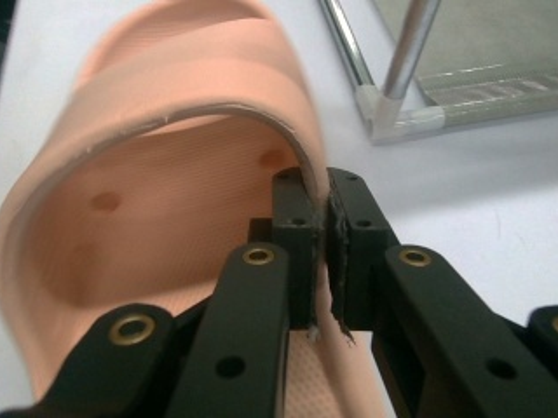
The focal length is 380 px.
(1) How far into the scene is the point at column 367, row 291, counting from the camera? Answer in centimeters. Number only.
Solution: 8.3
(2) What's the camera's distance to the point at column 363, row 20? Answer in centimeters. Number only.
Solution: 22.2
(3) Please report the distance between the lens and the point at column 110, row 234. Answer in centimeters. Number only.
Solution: 14.2
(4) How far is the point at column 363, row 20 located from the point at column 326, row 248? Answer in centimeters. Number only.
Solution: 17.8
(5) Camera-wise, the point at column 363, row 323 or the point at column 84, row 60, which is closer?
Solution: point at column 363, row 323
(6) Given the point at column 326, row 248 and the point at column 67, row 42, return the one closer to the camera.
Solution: point at column 326, row 248
